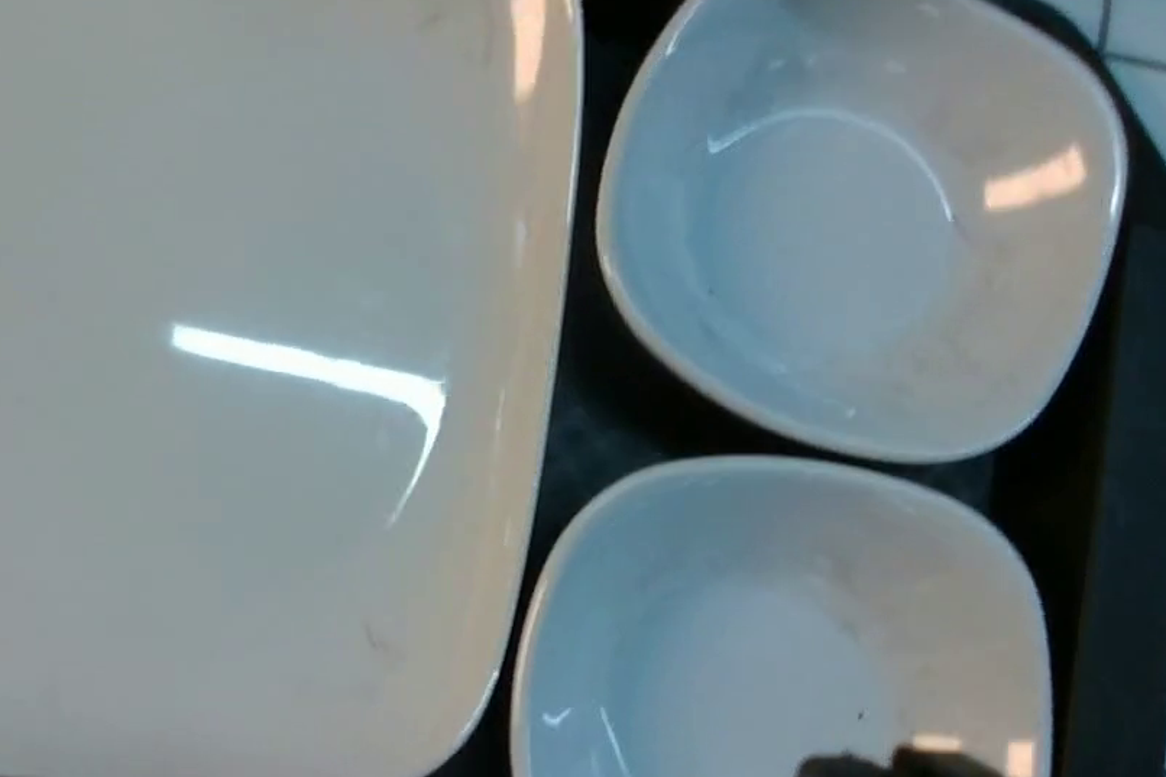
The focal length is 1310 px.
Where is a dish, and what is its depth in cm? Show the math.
Location: (784, 615)
Endpoints: (512, 716), (1050, 745)
Size in the image = √((1050 − 512)² + (745 − 716)²) = 539 px
True size ≈ 12.6 cm
Distance = focal length × true size / size in the image = 1310 × 12.6 / 539 = 30.6 cm
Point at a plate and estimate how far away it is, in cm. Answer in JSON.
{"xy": [19, 395], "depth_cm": 31.4}
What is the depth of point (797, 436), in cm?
31.7
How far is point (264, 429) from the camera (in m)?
0.319
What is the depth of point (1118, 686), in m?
0.311
